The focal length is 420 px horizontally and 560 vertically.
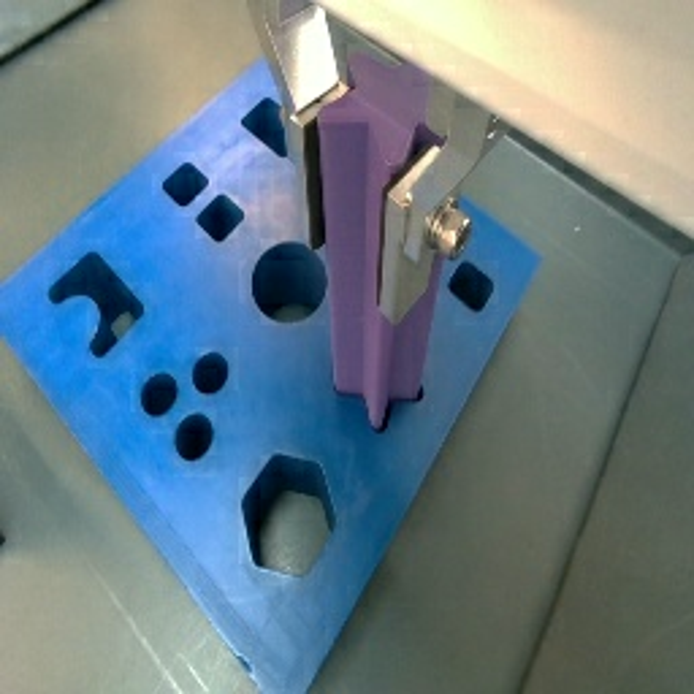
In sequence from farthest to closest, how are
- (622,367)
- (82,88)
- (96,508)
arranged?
(82,88)
(622,367)
(96,508)

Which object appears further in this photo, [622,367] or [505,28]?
[622,367]

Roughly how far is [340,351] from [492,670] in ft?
0.485

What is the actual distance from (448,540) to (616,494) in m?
0.096

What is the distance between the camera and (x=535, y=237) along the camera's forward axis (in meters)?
0.326

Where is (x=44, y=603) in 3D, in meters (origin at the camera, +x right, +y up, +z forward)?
(-0.151, -0.099, 0.216)

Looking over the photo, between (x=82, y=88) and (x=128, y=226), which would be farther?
(x=82, y=88)

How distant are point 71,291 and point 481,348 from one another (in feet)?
0.762

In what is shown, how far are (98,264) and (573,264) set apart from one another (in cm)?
32.6

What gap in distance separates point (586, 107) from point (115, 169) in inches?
13.89

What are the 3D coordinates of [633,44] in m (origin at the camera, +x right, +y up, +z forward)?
(0.043, 0.033, 0.061)

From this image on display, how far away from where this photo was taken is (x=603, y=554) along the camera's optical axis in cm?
21.9

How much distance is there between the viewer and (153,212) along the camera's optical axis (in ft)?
0.830

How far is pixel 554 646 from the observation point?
8.17 inches

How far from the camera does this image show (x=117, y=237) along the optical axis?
0.245 meters

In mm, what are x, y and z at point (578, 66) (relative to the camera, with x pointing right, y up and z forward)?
(37, 32, 65)

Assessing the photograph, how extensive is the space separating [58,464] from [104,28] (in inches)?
12.93

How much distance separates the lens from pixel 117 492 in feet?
0.622

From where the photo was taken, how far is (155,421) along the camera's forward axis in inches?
8.00

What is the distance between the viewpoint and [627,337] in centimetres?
29.5

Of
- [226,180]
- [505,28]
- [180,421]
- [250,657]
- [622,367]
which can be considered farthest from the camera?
[622,367]

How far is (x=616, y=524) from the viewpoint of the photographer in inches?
8.83

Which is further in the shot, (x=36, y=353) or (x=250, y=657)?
(x=36, y=353)
